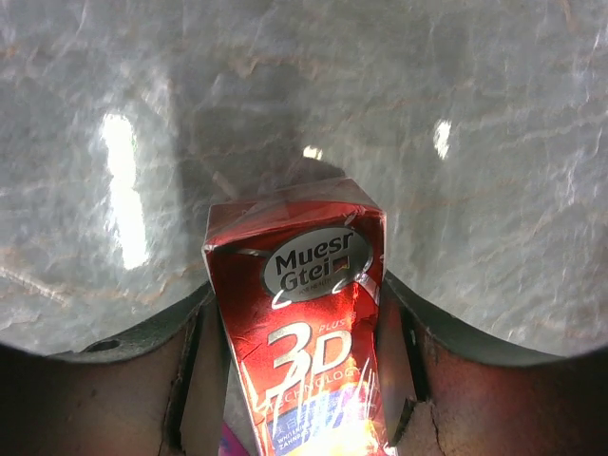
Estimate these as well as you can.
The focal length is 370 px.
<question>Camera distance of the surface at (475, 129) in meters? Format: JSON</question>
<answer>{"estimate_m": 0.158}</answer>
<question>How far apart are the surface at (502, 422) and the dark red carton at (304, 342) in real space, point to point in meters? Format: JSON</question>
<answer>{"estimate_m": 0.078}</answer>
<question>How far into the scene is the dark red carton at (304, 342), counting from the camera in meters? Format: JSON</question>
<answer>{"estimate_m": 0.125}</answer>
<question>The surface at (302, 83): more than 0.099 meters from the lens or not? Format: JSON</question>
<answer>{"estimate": true}</answer>
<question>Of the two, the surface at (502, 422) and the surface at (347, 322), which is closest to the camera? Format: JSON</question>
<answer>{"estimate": "surface at (502, 422)"}</answer>
